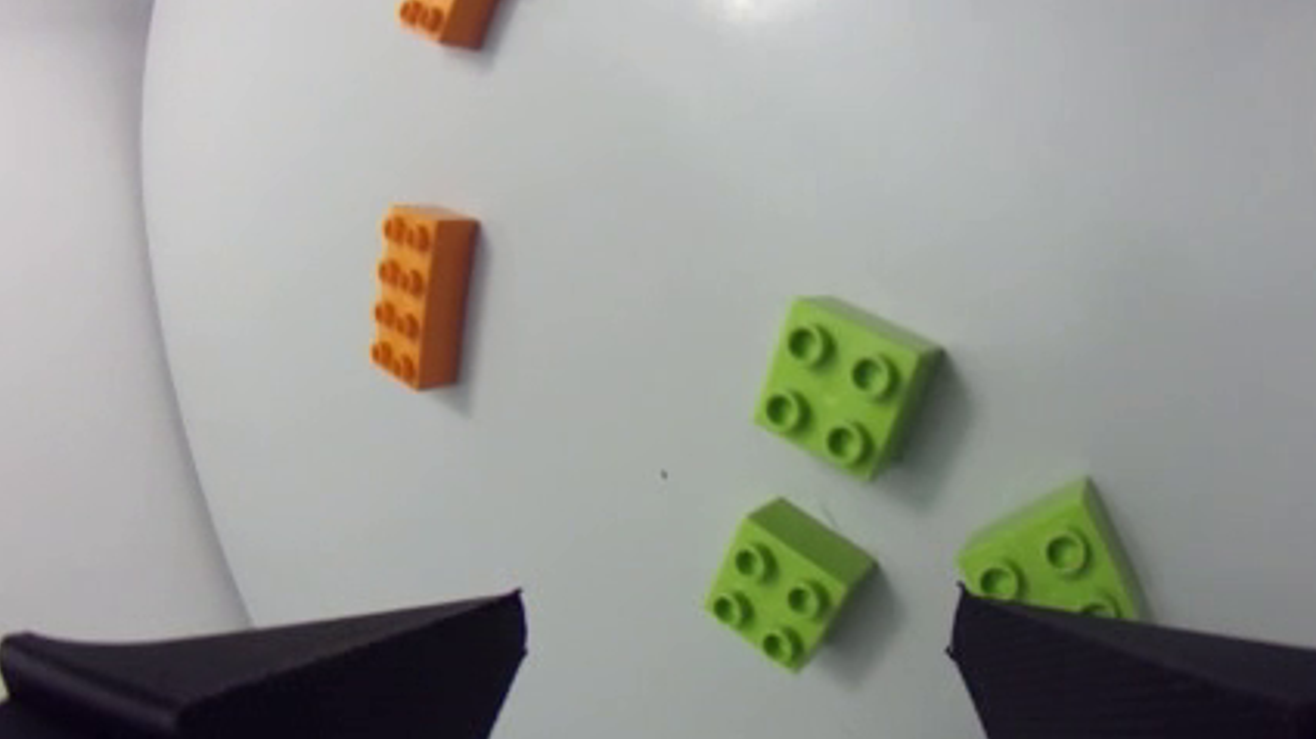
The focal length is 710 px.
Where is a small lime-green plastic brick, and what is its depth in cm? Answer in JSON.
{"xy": [789, 572], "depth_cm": 16.7}
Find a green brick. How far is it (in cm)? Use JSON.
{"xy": [1047, 557], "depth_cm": 13.1}
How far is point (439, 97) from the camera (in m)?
0.232
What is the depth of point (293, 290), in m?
0.322
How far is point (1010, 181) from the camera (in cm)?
14.0
